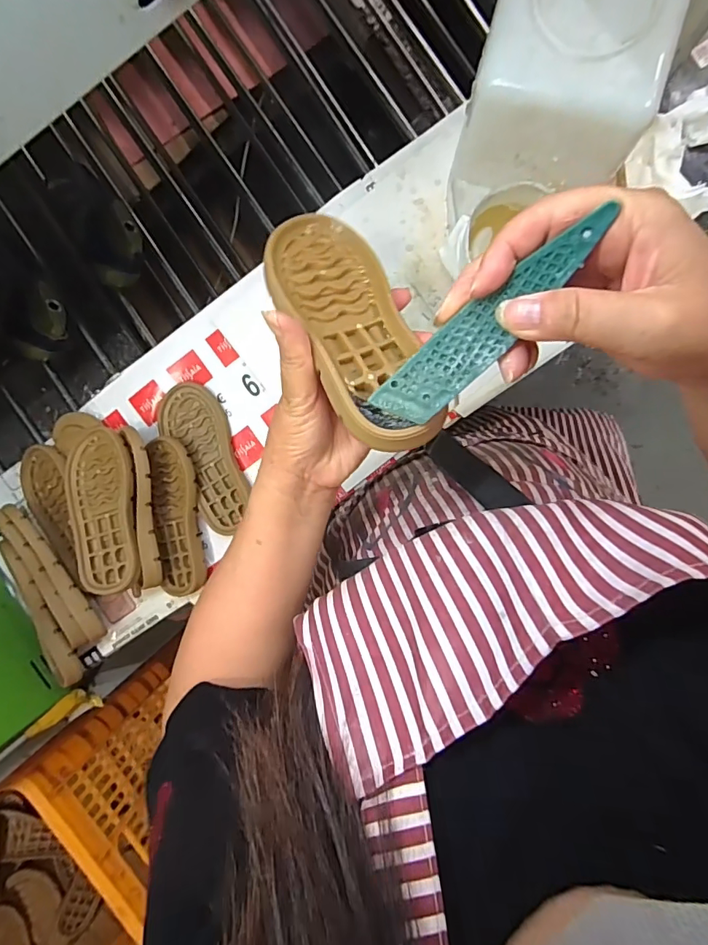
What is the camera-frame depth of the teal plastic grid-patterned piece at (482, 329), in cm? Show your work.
Edge pixels: (375, 423), (620, 204)
Physical size parallel to the image plane ≈ 14.6 cm
Size in pixels = √((620 − 375)² + (423 − 204)²) = 329 px
Focal length ≈ 480 px
Depth = focal length × physical size ÷ size in pixels = 480 × 14.6 ÷ 329 = 21.3 cm
